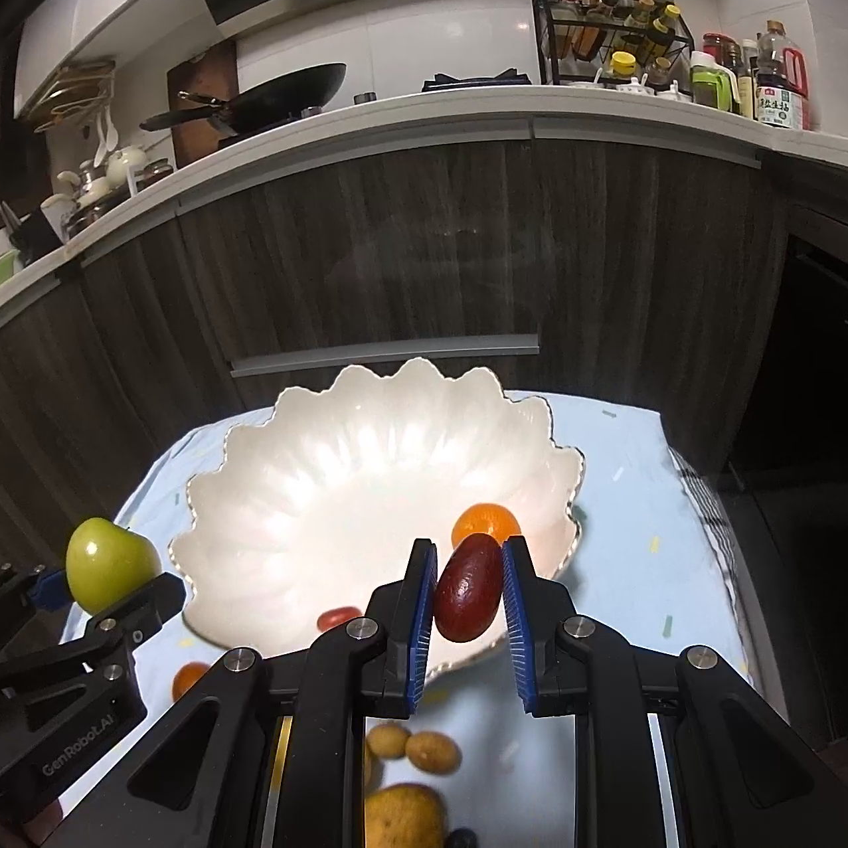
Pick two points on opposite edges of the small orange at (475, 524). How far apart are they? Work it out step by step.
Physical size ≈ 4.0 cm
Edges: (453, 526), (517, 522)
Size in the image = √((517 − 453)² + (526 − 522)²) = 64 px
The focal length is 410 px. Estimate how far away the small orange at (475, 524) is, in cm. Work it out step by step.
Distance from the camera = focal length × physical size ÷ size in the image = 410 × 4.0 ÷ 64 = 25.6 cm
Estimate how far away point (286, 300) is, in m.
0.601
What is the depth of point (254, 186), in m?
0.468
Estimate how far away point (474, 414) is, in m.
0.333
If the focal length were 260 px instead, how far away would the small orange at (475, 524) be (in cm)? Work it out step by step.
Distance from the camera = focal length × physical size ÷ size in the image = 260 × 4.0 ÷ 64 = 16.2 cm
